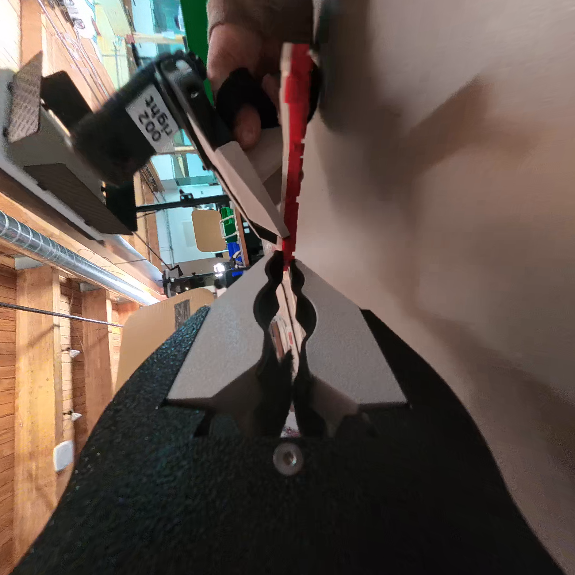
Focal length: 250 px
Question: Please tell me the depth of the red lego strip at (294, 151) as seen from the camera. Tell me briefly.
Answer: The red lego strip at (294, 151) appears at a camera distance of 4.9 in.

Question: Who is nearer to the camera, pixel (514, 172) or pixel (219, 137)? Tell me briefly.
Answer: Of pixel (514, 172) and pixel (219, 137), the shallower in depth is pixel (514, 172).

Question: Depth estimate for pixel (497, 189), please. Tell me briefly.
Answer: The camera sees pixel (497, 189) at a depth of 3.5 in.

